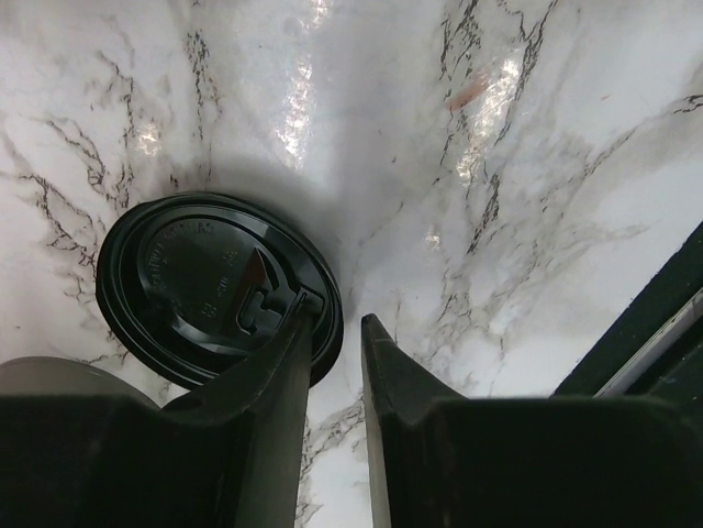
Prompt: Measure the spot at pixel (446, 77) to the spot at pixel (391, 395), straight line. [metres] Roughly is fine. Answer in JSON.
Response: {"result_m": 0.09}

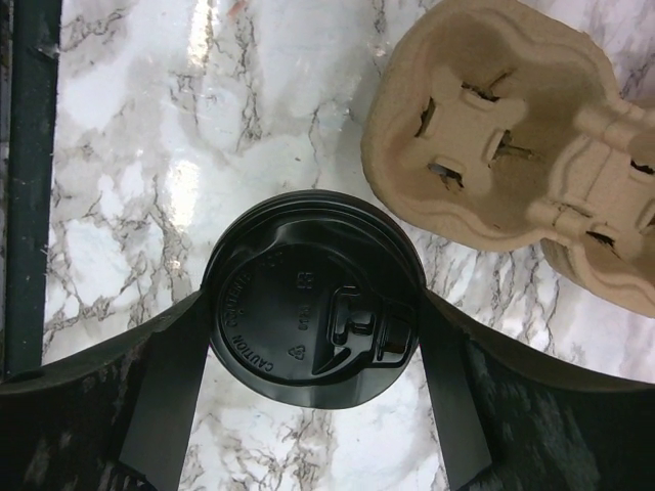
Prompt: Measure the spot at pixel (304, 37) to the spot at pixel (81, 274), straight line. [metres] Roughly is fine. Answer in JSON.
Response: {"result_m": 0.21}

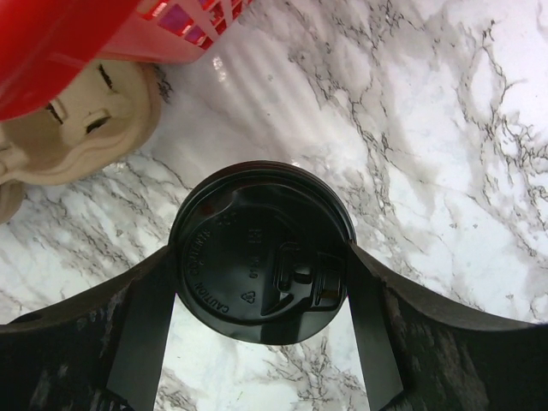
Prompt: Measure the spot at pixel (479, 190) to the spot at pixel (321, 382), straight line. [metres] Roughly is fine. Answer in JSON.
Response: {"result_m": 0.24}

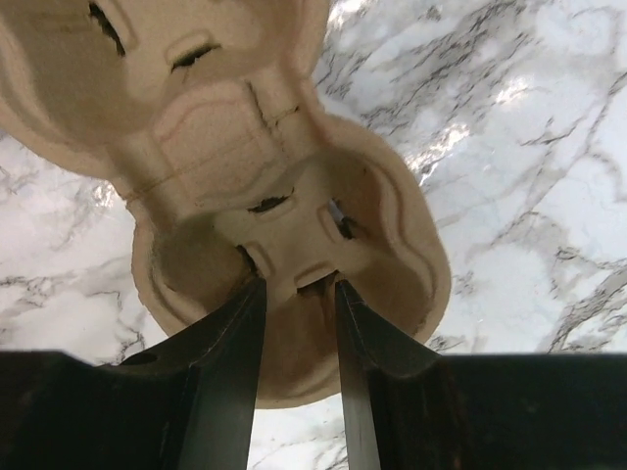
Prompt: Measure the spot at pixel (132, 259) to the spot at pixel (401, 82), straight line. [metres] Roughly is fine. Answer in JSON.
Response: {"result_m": 0.14}

